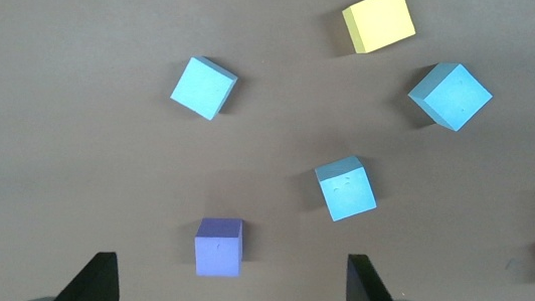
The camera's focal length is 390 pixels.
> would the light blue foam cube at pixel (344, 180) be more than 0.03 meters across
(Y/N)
Y.
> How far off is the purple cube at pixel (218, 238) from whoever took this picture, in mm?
It's about 534 millimeters away.
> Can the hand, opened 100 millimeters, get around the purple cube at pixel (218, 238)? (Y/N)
Y.
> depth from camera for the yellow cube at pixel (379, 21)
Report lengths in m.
The depth is 0.464 meters.
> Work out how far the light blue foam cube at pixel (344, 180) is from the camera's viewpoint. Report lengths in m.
It's roughly 0.507 meters from the lens.
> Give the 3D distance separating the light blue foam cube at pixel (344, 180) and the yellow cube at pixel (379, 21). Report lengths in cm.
20.3 centimeters or so.
